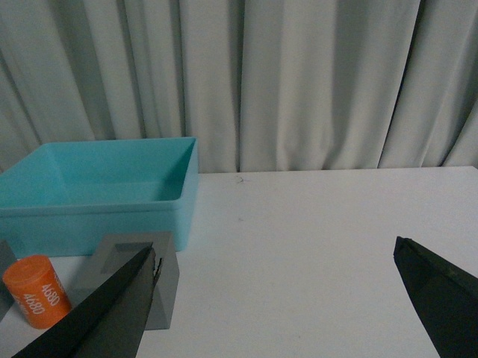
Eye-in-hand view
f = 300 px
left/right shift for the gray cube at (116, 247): 6.4 inches left
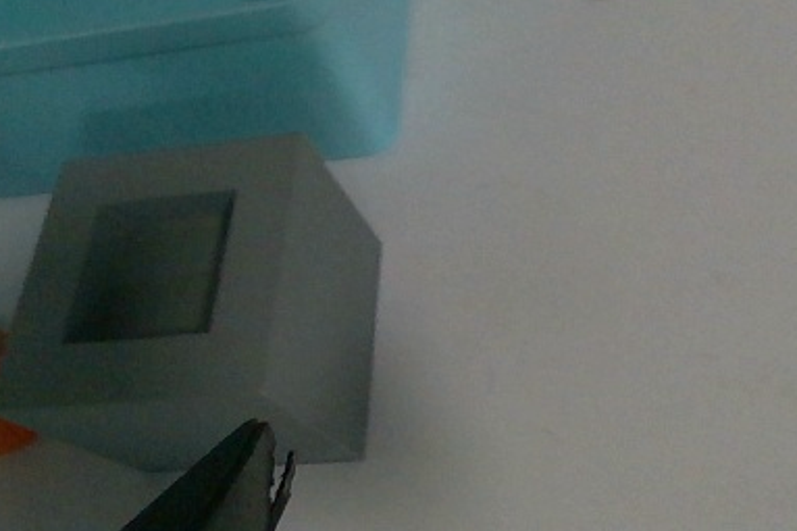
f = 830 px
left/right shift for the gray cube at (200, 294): 4.2 inches left
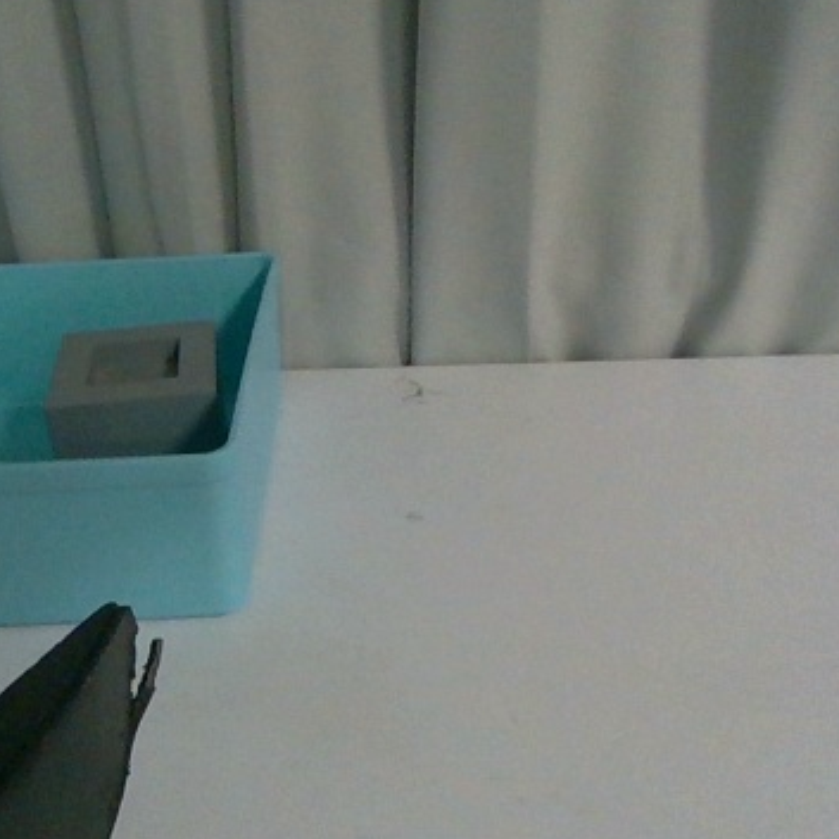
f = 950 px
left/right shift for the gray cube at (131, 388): 6.1 inches left
